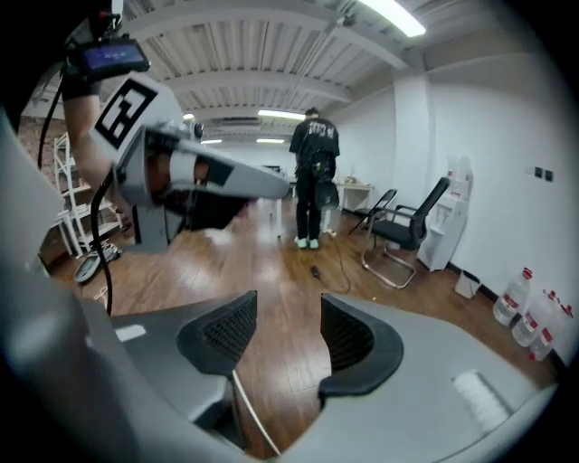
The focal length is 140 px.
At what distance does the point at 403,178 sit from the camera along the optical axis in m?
1.45

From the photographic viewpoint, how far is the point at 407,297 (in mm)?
838

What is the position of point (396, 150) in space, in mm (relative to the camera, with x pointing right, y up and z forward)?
(1431, 1093, 1429)

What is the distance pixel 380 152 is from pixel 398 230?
5.303ft

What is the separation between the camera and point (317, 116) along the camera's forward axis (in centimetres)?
115.3

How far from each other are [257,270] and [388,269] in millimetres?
1305

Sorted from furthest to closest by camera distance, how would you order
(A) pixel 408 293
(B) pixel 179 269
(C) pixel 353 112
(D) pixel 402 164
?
(C) pixel 353 112, (D) pixel 402 164, (B) pixel 179 269, (A) pixel 408 293

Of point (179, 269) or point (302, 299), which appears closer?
point (302, 299)

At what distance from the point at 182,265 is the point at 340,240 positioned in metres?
1.91

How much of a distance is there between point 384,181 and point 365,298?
1.95 meters

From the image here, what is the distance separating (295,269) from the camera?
121.5 cm

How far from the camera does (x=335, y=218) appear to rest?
2626 millimetres

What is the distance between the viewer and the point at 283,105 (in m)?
2.98

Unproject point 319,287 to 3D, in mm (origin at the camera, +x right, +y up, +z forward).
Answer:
(221, -451, 1021)

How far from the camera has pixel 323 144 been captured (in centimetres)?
113.7

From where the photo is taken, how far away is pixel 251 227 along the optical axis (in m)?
2.13

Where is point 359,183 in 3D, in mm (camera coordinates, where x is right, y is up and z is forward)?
(1360, 953, 2492)

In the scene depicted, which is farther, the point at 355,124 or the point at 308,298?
the point at 355,124

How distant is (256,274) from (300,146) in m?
1.26

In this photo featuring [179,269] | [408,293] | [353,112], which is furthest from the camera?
[353,112]

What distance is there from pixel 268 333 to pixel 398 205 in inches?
63.65

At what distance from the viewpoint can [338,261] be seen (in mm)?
1330

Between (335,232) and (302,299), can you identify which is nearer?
(302,299)
